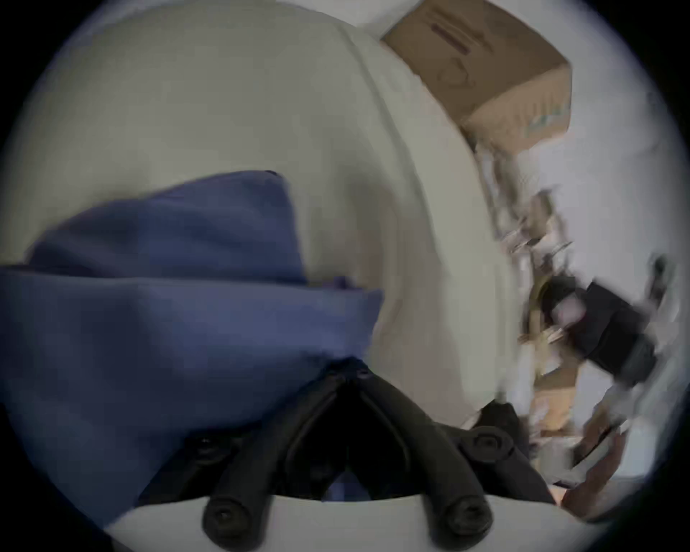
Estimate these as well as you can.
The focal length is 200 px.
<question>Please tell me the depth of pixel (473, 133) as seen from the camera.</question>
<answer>28.2 cm</answer>
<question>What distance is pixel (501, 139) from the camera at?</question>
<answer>35.0 cm</answer>
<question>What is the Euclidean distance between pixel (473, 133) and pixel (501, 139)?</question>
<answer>19.0 cm</answer>
